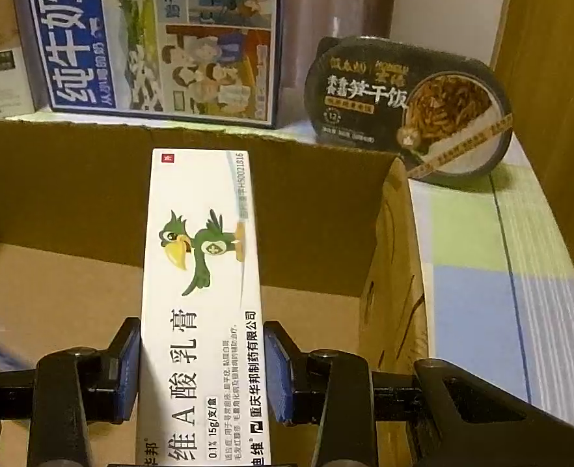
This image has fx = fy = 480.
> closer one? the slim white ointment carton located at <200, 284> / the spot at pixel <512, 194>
slim white ointment carton located at <200, 284>
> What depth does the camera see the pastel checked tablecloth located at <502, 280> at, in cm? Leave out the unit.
38.2
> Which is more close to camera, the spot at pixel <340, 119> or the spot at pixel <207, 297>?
spot at pixel <207, 297>
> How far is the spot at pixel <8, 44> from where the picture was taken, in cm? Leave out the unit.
44.9
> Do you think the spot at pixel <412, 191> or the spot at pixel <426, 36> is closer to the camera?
spot at pixel <412, 191>
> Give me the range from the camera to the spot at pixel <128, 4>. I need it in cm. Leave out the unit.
42.7
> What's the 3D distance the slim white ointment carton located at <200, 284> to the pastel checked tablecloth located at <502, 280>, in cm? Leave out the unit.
32.4
